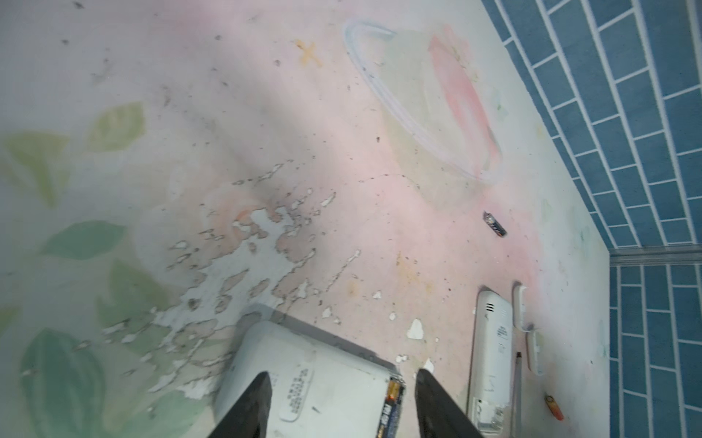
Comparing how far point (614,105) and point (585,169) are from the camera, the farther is point (585,169).
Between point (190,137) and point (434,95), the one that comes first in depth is point (190,137).
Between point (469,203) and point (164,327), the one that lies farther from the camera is point (469,203).
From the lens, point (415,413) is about 21.2 centimetres away.
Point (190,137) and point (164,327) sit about 9.7 centimetres from each other.
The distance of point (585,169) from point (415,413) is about 64.1 centimetres.
